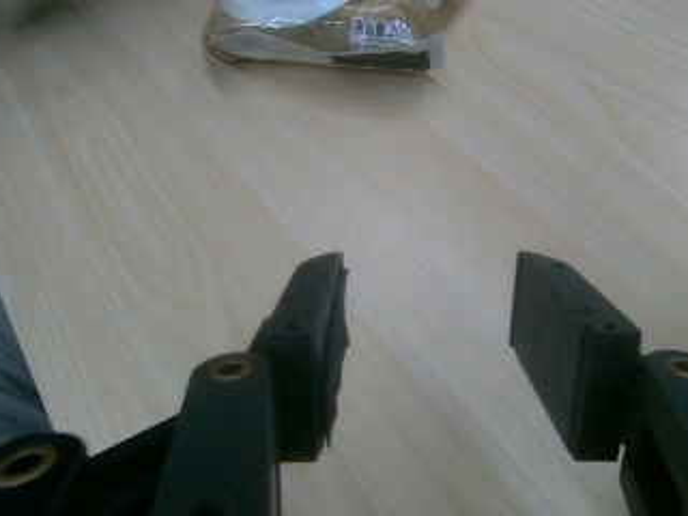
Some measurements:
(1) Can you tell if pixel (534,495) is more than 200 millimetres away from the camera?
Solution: Nope.
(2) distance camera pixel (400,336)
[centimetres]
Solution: 16.6 centimetres.
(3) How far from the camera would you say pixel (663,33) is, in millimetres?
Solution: 214 millimetres.
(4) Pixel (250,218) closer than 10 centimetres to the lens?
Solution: Nope.
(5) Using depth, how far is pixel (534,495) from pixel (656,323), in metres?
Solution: 0.072 metres.
